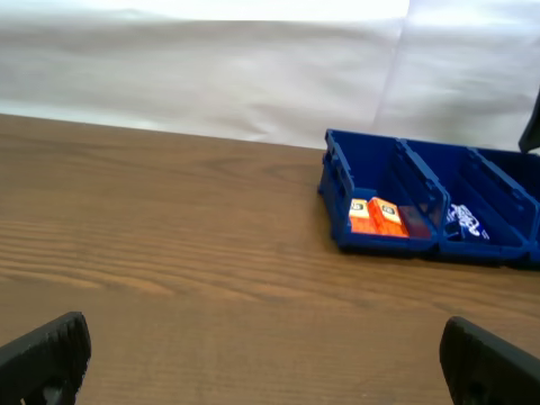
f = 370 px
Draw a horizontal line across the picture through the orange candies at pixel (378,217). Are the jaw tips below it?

yes

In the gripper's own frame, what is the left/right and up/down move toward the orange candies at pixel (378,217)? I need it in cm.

right 12.6 cm / down 12.0 cm

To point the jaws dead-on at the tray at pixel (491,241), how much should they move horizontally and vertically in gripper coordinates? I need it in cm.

right 25.7 cm / down 14.7 cm

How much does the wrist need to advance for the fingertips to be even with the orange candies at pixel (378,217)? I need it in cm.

about 29.0 cm

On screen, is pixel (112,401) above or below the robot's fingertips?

below

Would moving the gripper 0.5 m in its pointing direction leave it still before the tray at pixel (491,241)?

no

